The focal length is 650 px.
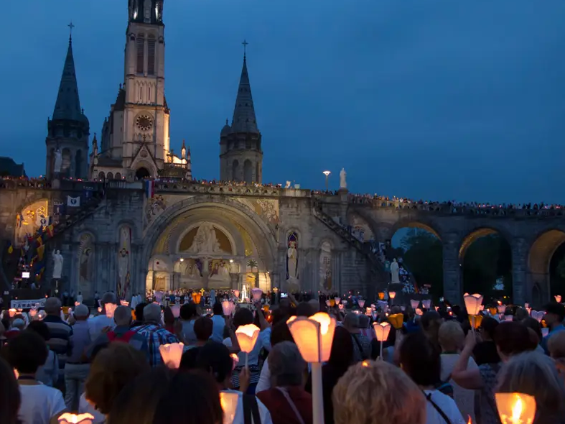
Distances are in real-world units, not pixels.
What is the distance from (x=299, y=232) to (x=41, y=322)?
113 ft

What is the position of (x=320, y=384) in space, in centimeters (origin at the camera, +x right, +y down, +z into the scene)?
(19, 86, 329)

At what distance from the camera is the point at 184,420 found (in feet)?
7.80

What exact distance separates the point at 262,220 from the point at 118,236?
9.38m

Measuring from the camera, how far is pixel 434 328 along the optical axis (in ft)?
28.2

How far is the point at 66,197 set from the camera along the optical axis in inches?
1579

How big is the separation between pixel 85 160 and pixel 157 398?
3043 inches

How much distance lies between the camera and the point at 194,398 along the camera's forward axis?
95.7 inches

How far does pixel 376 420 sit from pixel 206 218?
4127cm

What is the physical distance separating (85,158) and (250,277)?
39786 mm

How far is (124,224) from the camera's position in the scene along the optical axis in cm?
3963

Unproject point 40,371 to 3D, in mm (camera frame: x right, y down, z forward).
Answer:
(-2853, 1875, 7541)

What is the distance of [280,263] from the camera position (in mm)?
42204

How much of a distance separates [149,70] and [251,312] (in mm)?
63206

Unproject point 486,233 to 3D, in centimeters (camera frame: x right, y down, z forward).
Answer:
(1525, 159, 5008)

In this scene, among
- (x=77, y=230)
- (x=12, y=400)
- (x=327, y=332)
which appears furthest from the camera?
(x=77, y=230)

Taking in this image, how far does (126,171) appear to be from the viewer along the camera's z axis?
214 ft

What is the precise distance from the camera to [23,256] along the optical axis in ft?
121

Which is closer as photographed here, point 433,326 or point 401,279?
point 433,326

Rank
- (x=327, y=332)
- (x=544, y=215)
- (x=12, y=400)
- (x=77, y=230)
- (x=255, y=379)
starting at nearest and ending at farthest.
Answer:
1. (x=12, y=400)
2. (x=327, y=332)
3. (x=255, y=379)
4. (x=77, y=230)
5. (x=544, y=215)

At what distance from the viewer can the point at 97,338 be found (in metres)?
8.40

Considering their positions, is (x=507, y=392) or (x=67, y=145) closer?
(x=507, y=392)

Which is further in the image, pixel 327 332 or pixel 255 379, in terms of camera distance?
pixel 255 379
